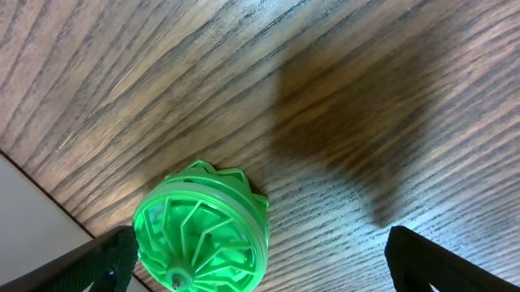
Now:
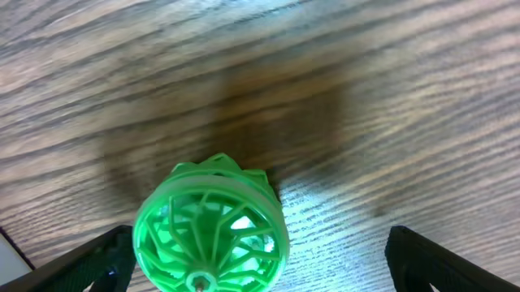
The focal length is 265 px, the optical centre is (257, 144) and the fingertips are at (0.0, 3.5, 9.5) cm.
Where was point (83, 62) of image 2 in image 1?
[142, 113]
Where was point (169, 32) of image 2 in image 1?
[201, 65]
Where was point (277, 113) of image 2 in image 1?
[320, 109]
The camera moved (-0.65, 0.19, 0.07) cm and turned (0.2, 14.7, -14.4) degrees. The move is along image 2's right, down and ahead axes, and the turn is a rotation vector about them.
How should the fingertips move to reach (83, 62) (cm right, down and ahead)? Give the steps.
Same point in image 1: (142, 113)
Lens distortion: small
Without the rotation = (142, 113) rotated by (-0.2, -14.7, 14.4) degrees = (64, 68)
Disparity in x = 64 - 83 = -19 px
Pixels from centre = 64 - 257 = -193 px
Depth = (focal length * move right - pixels from centre * move ahead) / disparity = (265 * (-0.65) - (-193) * 0.07) / (-19) = (-172.25 - (-13.51)) / (-19) = -158.74 / (-19) = 8.4 cm
Right of the camera = (x - centre x) * depth / focal length = (83 - 257) * 8.4 / 265 = -5.5 cm
Down from the camera = (y - centre y) * depth / focal length = (62 - 144) * 8.4 / 265 = -2.6 cm
Offset = (right, down, depth) - fingertips = (-5.5, -2.6, 8.4) - (0.0, 3.5, 9.5) = (-5.5, -6.1, -1.1) cm
Between the fingers? no
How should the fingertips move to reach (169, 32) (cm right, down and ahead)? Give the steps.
Same point in image 1: (201, 65)
Lens distortion: small
Without the rotation = (201, 65) rotated by (-0.2, -14.7, 14.4) degrees = (149, 38)
Disparity in x = 149 - 169 = -20 px
Pixels from centre = 149 - 257 = -108 px
Depth = (focal length * move right - pixels from centre * move ahead) / disparity = (265 * (-0.65) - (-108) * 0.07) / (-20) = (-172.25 - (-7.56)) / (-20) = -164.69 / (-20) = 8.2 cm
Right of the camera = (x - centre x) * depth / focal length = (169 - 257) * 8.2 / 265 = -2.7 cm
Down from the camera = (y - centre y) * depth / focal length = (32 - 144) * 8.2 / 265 = -3.5 cm
Offset = (right, down, depth) - fingertips = (-2.7, -3.5, 8.2) - (0.0, 3.5, 9.5) = (-2.7, -7.0, -1.3) cm
Between the fingers? no
